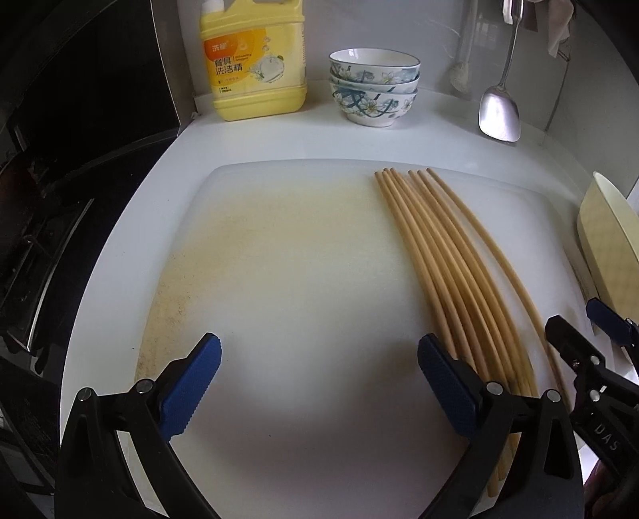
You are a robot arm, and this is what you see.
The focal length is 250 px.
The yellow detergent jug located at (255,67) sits 23.2 centimeters from the camera.
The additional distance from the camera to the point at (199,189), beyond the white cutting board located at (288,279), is 7.2 centimeters.
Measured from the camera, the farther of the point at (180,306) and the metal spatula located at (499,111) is the metal spatula located at (499,111).
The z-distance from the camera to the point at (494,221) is 16.6 centimeters.
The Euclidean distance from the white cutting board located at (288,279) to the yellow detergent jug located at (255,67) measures 28.9 centimeters.
